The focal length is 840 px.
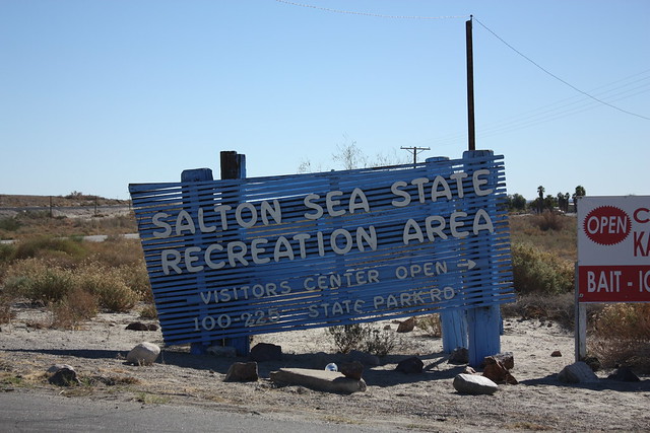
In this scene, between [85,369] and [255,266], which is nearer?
[85,369]

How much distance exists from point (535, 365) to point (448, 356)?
1341 millimetres

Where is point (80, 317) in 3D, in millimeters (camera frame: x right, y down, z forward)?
(-4320, 1796, 14820)

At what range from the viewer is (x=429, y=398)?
9086mm

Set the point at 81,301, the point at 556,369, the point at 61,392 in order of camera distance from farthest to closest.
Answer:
the point at 81,301, the point at 556,369, the point at 61,392

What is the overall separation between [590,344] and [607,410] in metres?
3.91

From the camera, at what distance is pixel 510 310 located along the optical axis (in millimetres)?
17594

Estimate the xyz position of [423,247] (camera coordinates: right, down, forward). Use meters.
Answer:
(1.37, 0.44, 11.67)

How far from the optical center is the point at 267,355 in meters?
11.7

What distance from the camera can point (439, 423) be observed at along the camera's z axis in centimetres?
760

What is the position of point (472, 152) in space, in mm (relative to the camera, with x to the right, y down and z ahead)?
(2064, -894, 11703)

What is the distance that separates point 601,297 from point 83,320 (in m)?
8.79

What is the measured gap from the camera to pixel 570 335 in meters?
15.2

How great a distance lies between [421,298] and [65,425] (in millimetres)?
6088

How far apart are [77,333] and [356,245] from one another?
16.3 feet

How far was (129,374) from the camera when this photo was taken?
9.30 m

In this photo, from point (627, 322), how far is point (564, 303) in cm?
519

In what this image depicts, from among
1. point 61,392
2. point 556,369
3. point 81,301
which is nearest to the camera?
point 61,392

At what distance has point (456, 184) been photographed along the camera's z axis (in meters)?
11.6

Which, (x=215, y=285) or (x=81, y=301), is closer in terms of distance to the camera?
(x=215, y=285)

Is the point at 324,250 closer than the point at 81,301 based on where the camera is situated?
Yes

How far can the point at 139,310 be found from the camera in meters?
17.4

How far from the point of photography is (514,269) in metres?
20.3
